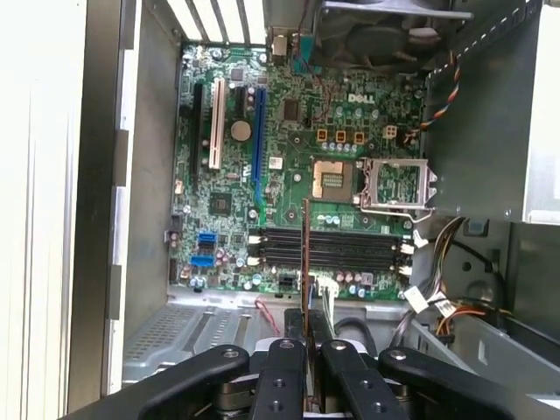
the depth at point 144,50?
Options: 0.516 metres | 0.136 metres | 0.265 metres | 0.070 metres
0.265 metres

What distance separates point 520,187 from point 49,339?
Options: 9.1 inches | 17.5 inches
17.5 inches

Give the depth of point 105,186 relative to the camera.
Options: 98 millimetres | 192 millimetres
192 millimetres

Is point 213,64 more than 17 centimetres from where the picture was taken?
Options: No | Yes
Yes

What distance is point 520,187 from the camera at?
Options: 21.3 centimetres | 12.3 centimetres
21.3 centimetres

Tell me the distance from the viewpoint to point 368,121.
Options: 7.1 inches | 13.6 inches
13.6 inches

